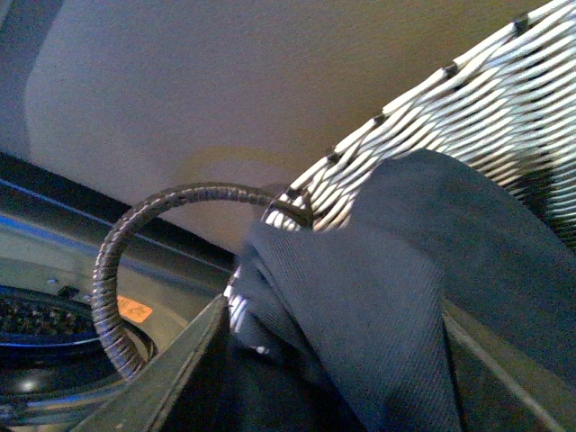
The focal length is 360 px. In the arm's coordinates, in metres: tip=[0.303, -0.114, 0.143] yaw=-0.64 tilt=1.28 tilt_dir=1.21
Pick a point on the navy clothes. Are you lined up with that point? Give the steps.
Navy clothes: at (387, 298)
Spot straight below the gripper: (326, 305)
Offset right in the picture ≈ 0.017 m
Offset up in the picture ≈ -0.001 m
Picture right, in the arm's axes = (cos(yaw), sin(yaw)) = (cos(-0.64), sin(-0.64)) = (0.802, -0.597)
Picture up, in the arm's axes = (-sin(yaw), cos(yaw)) = (0.597, 0.802)
Move = offset right × picture right + offset up × picture up = 0.017 × (0.802, -0.597) + (-0.001) × (0.597, 0.802) = (0.013, -0.011) m
New position = tip + move = (0.303, -0.114) + (0.013, -0.011) = (0.316, -0.125) m
Distance to move = √(0.013² + (-0.011)²) = 0.017 m
Lined up (within 0.02 m)? 0.017 < 0.02, so yes
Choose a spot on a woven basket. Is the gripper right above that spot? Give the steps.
Woven basket: at (467, 117)
Spot straight below the gripper: (326, 305)
Offset right in the picture ≈ 0.047 m
Offset up in the picture ≈ 0.137 m
Picture right, in the arm's axes = (cos(yaw), sin(yaw)) = (cos(-0.64), sin(-0.64)) = (0.802, -0.597)
Picture up, in the arm's axes = (-sin(yaw), cos(yaw)) = (0.597, 0.802)
Move = offset right × picture right + offset up × picture up = 0.047 × (0.802, -0.597) + 0.137 × (0.597, 0.802) = (0.119, 0.082) m
New position = tip + move = (0.303, -0.114) + (0.119, 0.082) = (0.422, -0.032) m
Distance to move = √(0.119² + 0.082²) = 0.145 m
Lined up (within 0.02 m)? 0.145 ≥ 0.02, so no
